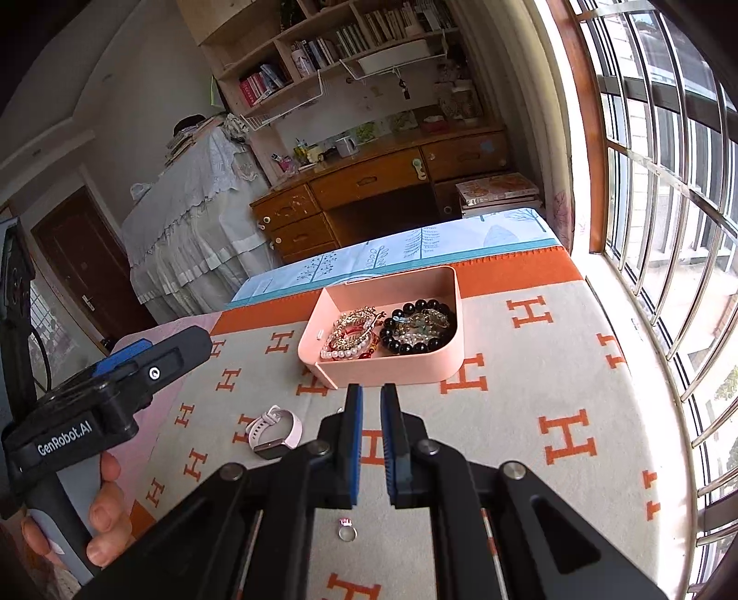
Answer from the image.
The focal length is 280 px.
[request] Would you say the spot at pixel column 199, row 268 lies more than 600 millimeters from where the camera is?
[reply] Yep
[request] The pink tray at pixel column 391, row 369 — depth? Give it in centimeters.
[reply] 26.4 centimeters
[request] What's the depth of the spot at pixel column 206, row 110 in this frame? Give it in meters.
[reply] 1.129 meters
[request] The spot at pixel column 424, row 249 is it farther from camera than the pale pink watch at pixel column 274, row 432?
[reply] Yep
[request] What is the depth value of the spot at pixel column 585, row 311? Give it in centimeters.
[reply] 24.6 centimeters
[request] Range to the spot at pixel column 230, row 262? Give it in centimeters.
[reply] 137.4 centimeters
